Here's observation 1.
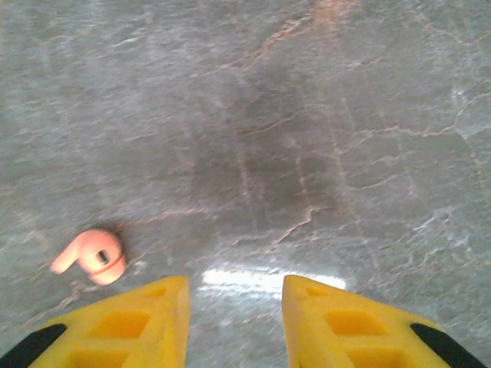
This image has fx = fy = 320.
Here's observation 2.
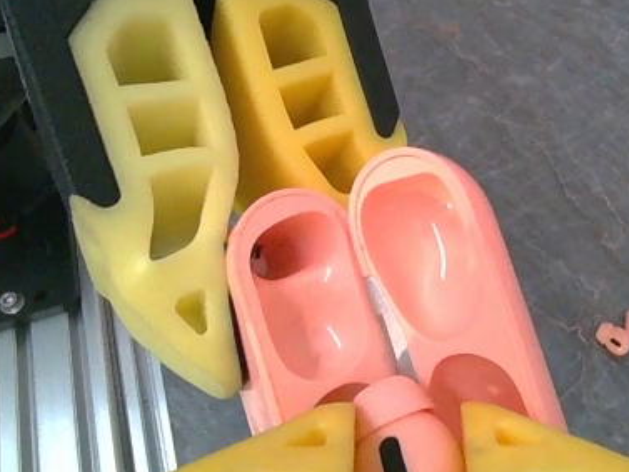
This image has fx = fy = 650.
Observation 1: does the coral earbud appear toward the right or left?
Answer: left
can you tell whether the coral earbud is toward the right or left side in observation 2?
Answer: right
